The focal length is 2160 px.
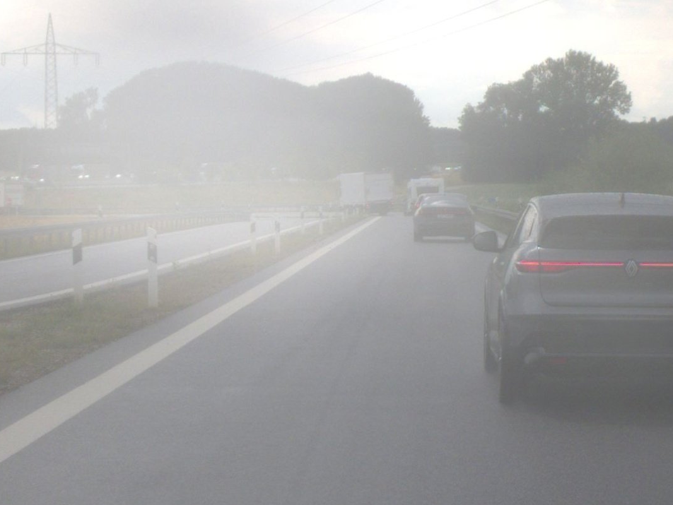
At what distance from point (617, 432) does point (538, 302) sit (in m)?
0.98

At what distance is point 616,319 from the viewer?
1405cm

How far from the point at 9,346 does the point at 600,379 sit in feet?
30.1

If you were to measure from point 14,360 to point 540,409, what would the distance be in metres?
7.18

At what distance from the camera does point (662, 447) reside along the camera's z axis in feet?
45.8

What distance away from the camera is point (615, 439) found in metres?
14.0

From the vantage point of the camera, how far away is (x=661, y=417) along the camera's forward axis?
46.0ft

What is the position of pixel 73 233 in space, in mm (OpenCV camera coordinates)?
(-3504, -253, 28912)

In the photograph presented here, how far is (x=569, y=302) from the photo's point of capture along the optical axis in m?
14.1

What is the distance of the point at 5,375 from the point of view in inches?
697

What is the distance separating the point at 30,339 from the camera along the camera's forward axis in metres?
23.0

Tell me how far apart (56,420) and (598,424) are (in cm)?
356

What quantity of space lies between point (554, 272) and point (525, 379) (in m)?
0.73

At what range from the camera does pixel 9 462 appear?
39.6 feet

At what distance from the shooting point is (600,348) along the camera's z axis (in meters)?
14.1

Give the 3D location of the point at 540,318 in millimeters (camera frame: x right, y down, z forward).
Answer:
(1335, 426, 14115)

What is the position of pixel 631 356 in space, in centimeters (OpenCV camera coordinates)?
(192, 67, 1401)

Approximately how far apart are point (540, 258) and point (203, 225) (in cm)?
1557
